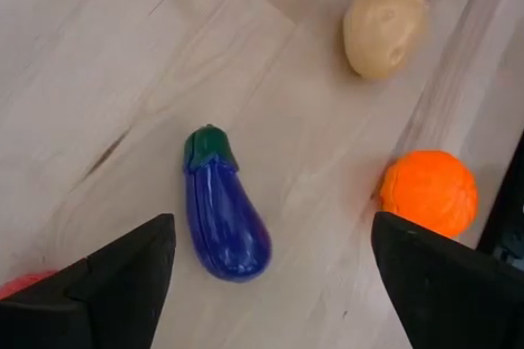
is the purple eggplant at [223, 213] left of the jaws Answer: yes
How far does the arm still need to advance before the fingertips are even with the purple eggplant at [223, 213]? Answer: Roughly 38 mm.
